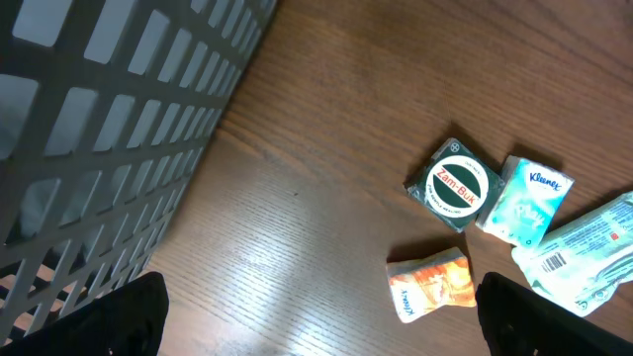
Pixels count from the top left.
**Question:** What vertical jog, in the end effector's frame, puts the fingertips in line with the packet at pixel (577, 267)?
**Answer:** Move 12.6 cm down.

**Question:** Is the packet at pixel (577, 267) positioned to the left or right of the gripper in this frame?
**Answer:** I'd say right.

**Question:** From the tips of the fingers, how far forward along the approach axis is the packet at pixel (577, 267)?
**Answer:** 15.2 cm or so.

